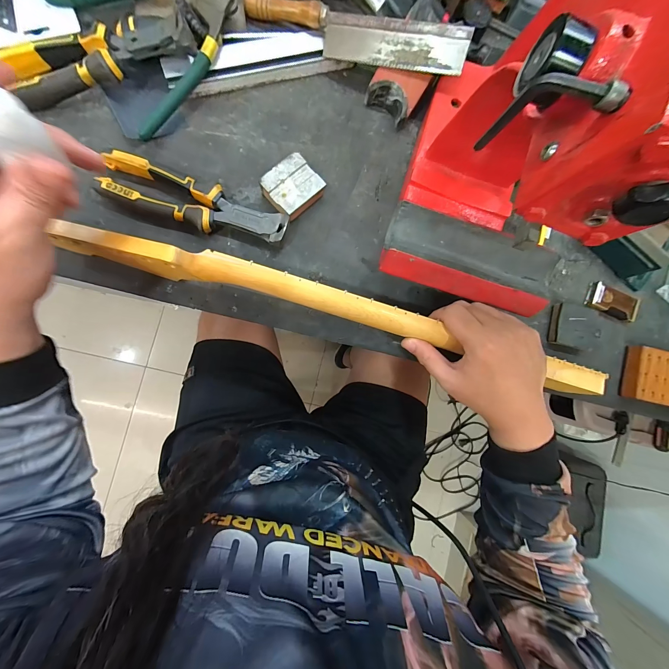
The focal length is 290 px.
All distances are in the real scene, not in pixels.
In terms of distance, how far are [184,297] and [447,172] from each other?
0.342 metres

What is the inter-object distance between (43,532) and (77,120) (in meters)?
0.420

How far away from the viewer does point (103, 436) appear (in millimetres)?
980

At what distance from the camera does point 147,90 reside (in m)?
0.338

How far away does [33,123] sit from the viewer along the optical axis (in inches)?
6.67

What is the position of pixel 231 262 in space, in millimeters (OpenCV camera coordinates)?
(-100, -69, 281)

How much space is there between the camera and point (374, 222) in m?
0.371

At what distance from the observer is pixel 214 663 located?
163 mm

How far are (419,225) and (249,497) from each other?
0.340 m

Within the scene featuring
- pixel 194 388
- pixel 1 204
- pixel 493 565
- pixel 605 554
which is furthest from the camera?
pixel 605 554

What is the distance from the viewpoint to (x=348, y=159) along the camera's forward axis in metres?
0.370

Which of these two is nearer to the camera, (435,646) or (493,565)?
(435,646)

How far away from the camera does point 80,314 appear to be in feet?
3.317

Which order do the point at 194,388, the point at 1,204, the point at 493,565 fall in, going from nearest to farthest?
the point at 1,204
the point at 493,565
the point at 194,388

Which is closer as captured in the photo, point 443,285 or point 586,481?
point 443,285

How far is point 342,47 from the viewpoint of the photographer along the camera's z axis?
0.342 meters

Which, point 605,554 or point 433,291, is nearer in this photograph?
point 433,291

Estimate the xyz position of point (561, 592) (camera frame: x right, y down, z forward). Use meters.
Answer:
(0.235, 0.266, 0.299)

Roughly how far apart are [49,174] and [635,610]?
139.4 cm

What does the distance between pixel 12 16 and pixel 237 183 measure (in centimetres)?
27.8

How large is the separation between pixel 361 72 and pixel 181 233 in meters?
0.313

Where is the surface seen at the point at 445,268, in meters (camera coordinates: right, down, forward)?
(0.114, -0.068, 0.299)

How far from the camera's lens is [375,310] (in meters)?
0.305
